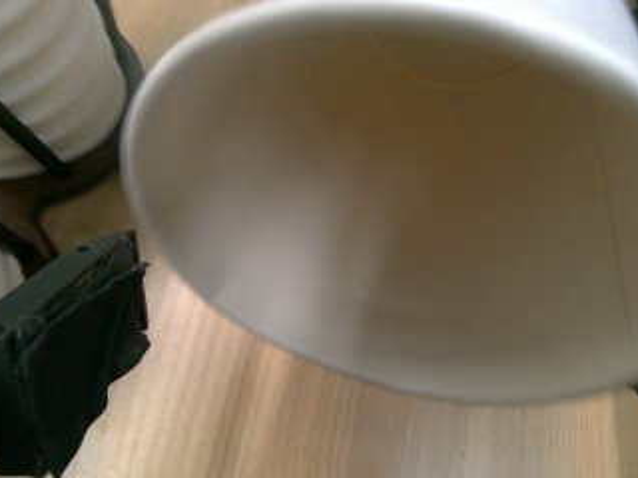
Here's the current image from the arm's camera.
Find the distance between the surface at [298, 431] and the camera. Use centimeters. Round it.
17
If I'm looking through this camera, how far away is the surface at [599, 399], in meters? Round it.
0.20
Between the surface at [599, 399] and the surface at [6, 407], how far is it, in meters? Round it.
0.22
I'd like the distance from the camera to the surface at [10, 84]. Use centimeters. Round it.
14
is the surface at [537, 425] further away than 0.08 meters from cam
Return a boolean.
true
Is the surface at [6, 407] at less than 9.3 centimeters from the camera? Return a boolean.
true
